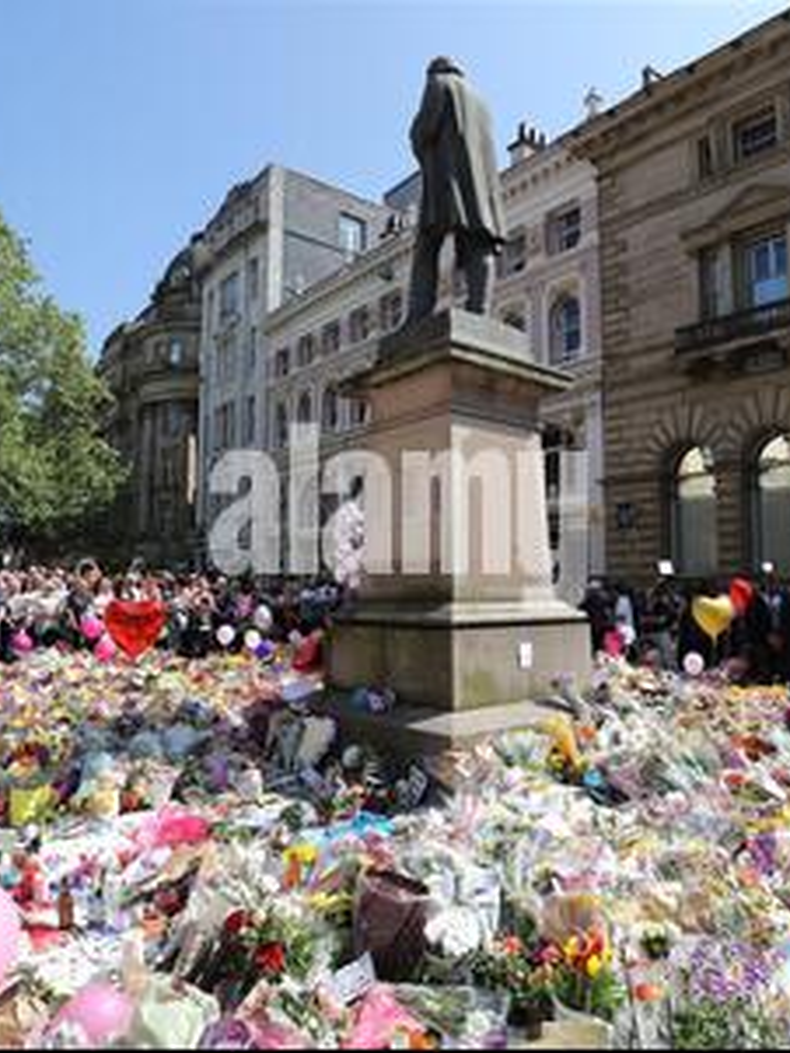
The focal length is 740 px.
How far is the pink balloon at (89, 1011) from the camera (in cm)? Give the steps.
Endpoints: (54, 1016), (133, 1016)
Actual span ≈ 23.7 cm
Span in the image = 133 − 54 = 79 px
Depth = focal length × actual span ÷ span in the image = 740 × 23.7 ÷ 79 = 222.0 cm
